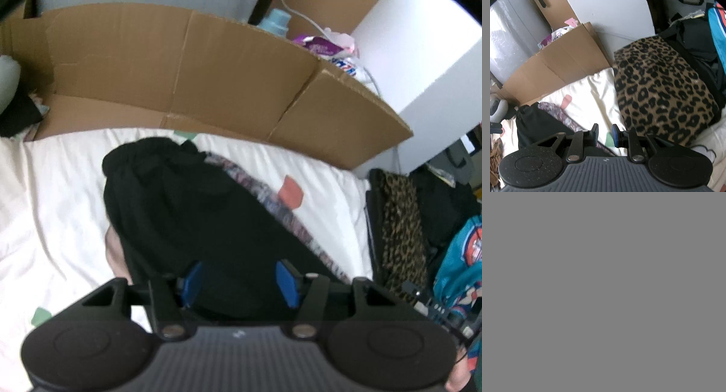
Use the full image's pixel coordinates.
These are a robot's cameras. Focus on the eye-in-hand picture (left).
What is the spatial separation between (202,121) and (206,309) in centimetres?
34.1

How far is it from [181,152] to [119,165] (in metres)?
0.096

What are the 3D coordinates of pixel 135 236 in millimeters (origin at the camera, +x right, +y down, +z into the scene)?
(-139, 31, 261)

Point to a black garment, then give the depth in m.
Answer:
(187, 211), 0.313 m

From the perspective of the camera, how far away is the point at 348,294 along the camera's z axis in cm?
8.3

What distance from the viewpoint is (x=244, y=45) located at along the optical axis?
26.3cm

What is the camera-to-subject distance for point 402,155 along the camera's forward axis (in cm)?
41.1

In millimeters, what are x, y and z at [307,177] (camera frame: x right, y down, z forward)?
(132, -72, 434)

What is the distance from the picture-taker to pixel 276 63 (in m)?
0.287

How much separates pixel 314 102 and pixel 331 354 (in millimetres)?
364

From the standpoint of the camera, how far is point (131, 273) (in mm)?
251

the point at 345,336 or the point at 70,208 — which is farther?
the point at 70,208

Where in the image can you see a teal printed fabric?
(461, 265)

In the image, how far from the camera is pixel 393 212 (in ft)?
1.268

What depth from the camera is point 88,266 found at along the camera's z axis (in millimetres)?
243

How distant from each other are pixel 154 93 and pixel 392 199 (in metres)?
0.537

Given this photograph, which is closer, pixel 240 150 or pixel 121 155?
pixel 121 155

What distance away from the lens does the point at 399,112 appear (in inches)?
12.51

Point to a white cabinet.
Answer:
(422,61)

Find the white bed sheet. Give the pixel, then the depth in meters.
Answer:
(54, 193), 0.253 meters

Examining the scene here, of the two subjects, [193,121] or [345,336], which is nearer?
[345,336]

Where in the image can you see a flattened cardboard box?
(193, 78)
